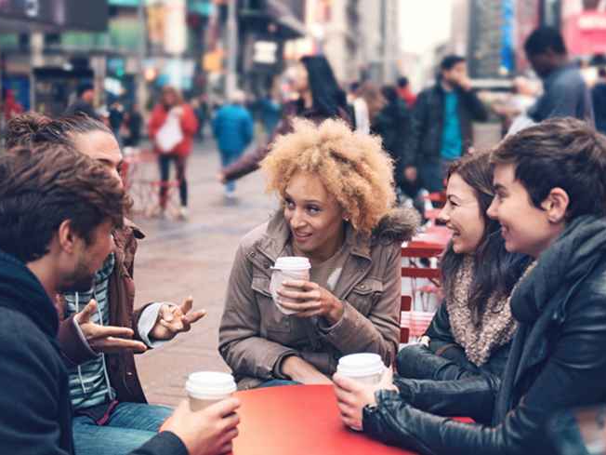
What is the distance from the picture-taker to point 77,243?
2217 millimetres

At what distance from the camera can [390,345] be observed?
375 cm

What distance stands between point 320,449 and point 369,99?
29.4 ft

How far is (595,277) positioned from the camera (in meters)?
2.38

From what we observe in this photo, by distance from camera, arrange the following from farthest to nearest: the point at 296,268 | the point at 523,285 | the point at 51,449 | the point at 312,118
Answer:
the point at 312,118, the point at 296,268, the point at 523,285, the point at 51,449

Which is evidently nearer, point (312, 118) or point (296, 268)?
point (296, 268)

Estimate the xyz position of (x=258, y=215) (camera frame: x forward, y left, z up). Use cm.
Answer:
(1482, 65, 18)

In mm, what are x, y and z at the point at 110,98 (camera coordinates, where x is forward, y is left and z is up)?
(32867, 6300, 4221)

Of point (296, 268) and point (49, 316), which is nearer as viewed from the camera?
point (49, 316)

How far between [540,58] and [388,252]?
4202mm

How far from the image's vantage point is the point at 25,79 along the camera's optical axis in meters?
29.5

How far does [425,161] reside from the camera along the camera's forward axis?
32.2 feet

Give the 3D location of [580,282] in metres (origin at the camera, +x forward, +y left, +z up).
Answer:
(2.39, -0.66, -0.13)

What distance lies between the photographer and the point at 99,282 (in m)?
3.38

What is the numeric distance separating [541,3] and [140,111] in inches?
693

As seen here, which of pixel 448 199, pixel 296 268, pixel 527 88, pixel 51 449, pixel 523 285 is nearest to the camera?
pixel 51 449

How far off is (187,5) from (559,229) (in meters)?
45.8

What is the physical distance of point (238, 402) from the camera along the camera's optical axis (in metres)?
2.41

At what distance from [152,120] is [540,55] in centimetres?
847

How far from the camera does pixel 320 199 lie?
12.1 feet

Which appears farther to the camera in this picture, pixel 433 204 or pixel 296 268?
pixel 433 204

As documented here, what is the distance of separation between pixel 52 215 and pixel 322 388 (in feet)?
4.22

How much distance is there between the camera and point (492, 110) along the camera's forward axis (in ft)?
62.5
